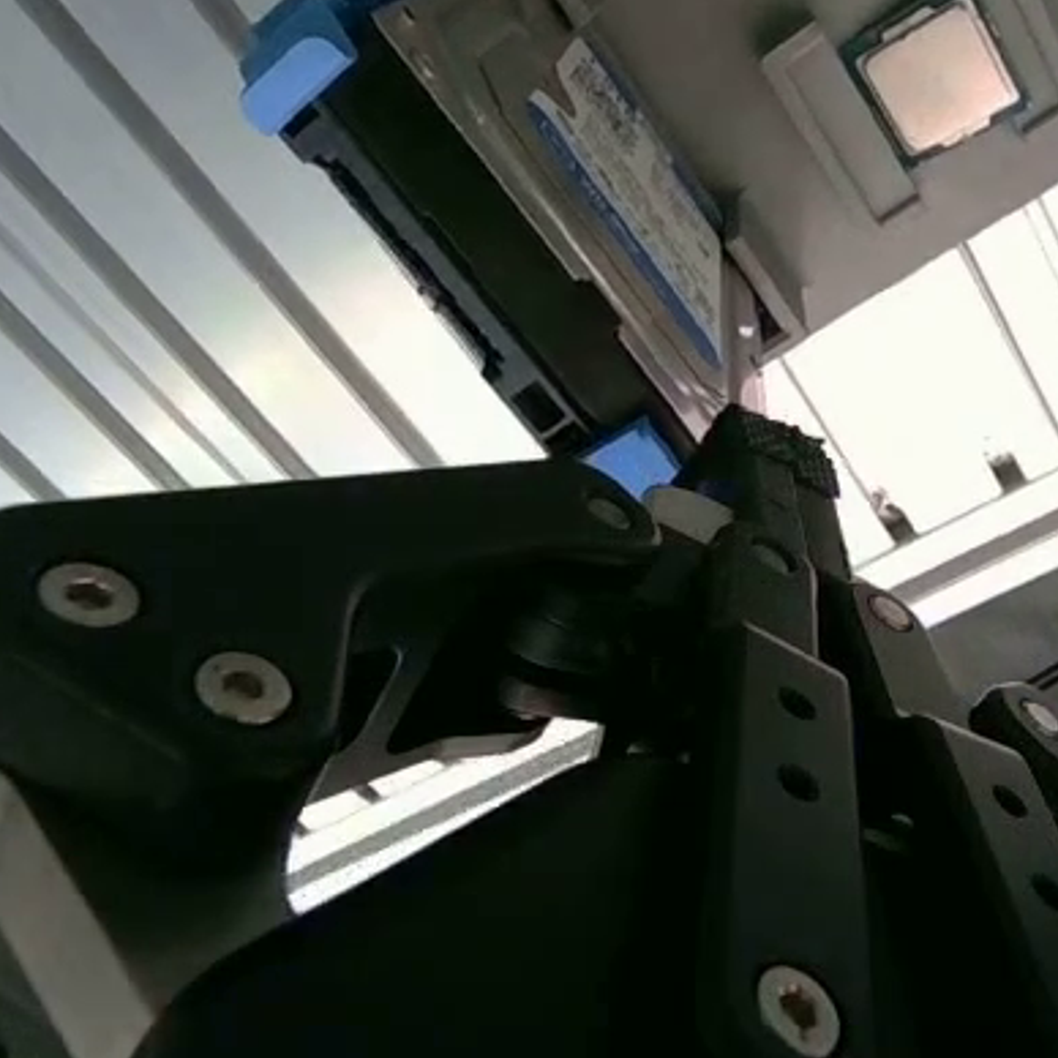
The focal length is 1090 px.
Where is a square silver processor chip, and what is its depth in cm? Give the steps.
Location: (942, 80)
Opposite edges: (906, 20), (970, 134)
Apparent span = sqrt((970 - 906)^2 + (134 - 20)^2) = 131 px
Actual span: about 3.3 cm
Distance = focal length * actual span / apparent span = 1090 * 3.3 / 131 = 27.5 cm
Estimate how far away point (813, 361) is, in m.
0.337
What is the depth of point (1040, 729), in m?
0.115
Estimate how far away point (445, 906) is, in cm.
6.8
